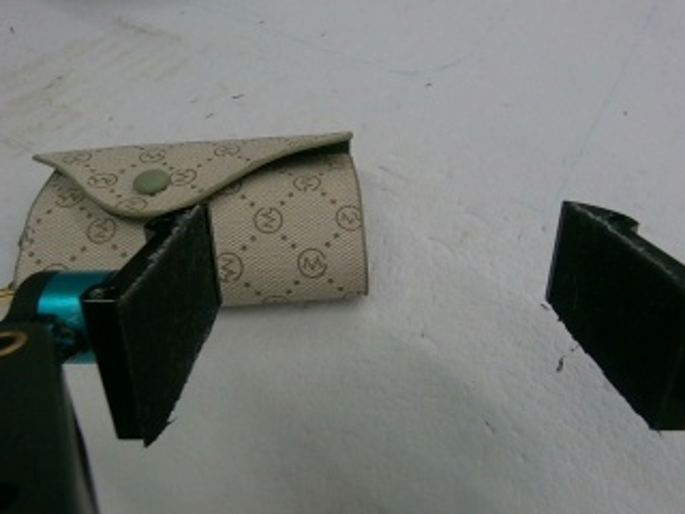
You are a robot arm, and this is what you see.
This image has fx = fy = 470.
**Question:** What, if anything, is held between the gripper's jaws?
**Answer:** Nothing is held between the jaws.

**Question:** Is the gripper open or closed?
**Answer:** The gripper is open, with its two jaws spread apart.

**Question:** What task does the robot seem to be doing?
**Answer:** It seems to be getting ready to pick up a small patterned pouch from a white surface.

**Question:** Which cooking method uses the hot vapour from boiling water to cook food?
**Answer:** Steaming

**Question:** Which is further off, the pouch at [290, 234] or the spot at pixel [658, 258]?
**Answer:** The pouch at [290, 234]

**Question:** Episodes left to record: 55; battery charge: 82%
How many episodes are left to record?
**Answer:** There are 55 episodes left to record.

